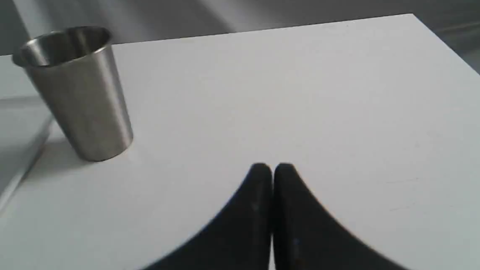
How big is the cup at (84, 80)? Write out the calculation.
Real size ≈ 13.9 cm
Opposite edges: (51, 32), (129, 144)
Apparent size = √((129 - 51)² + (144 - 32)²) = 136 px
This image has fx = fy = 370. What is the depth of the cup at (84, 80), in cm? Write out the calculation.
Distance from the camera = focal length · real size / apparent size = 370 · 13.9 / 136 = 37.8 cm
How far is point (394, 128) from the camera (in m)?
0.441
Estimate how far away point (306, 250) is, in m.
0.068
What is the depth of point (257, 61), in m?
0.599
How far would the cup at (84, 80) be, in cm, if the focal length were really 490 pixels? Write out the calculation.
Distance from the camera = focal length · real size / apparent size = 490 · 13.9 / 136 = 50.1 cm
